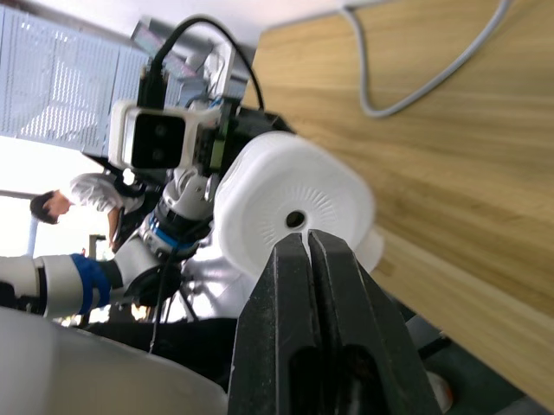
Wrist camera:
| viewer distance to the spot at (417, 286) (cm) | 30.5 |
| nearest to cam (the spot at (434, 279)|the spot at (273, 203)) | spot at (273, 203) |
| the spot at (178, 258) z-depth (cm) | 38.3 |
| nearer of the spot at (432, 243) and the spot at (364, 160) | spot at (432, 243) |
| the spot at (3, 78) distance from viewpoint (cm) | 125.7 |
